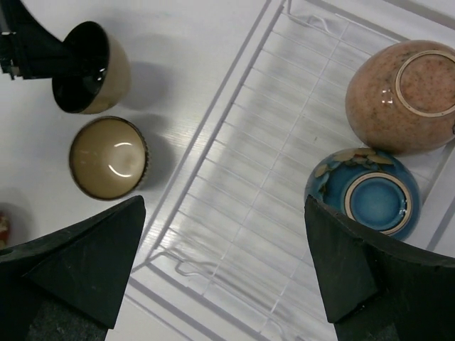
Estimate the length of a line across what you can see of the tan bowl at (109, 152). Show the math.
Real size ≈ 10.9 cm
Edges: (90, 122), (126, 194)
Size in the image = √((126 − 90)² + (194 − 122)²) = 80 px
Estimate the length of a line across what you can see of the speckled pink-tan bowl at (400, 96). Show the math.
Real size ≈ 11.7 cm
Edges: (400, 43), (400, 153)
Size in the image = 153 − 43 = 110 px
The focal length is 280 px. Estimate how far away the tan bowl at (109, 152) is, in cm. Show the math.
Distance from the camera = focal length × real size / size in the image = 280 × 10.9 / 80 = 38.1 cm
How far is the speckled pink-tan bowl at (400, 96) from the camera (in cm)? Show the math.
Distance from the camera = focal length × real size / size in the image = 280 × 11.7 / 110 = 29.8 cm
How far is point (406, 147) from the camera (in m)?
0.295
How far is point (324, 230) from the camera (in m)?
0.118
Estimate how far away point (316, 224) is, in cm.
13.0
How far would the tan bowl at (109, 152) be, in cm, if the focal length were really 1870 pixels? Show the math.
Distance from the camera = focal length × real size / size in the image = 1870 × 10.9 / 80 = 254.8 cm
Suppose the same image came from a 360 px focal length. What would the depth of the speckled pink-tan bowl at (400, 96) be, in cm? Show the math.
Distance from the camera = focal length × real size / size in the image = 360 × 11.7 / 110 = 38.3 cm
